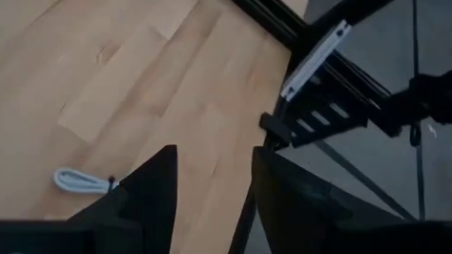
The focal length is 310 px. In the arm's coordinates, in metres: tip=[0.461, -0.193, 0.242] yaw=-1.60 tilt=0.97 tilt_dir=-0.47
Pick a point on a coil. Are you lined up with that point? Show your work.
Coil: at (82, 182)
Going straight down, the gripper lands at: (64, 234)
Gap right in the picture ≈ 0.006 m
Gap up in the picture ≈ 0.048 m
Picture right, in the arm's axes = (cos(yaw), sin(yaw)) = (cos(-1.60), sin(-1.60)) = (-0.029, -1.000)
Picture up, in the arm's axes = (-sin(yaw), cos(yaw)) = (1.000, -0.029)
Move = gap right × picture right + gap up × picture up = 0.006 × (-0.029, -1.000) + 0.048 × (1.000, -0.029) = (0.048, -0.007) m
New position = tip + move = (0.461, -0.193) + (0.048, -0.007) = (0.509, -0.200) m
Distance to move = √(0.048² + (-0.007)²) = 0.049 m
Lined up (within 0.02 m)? 0.049 ≥ 0.02, so no
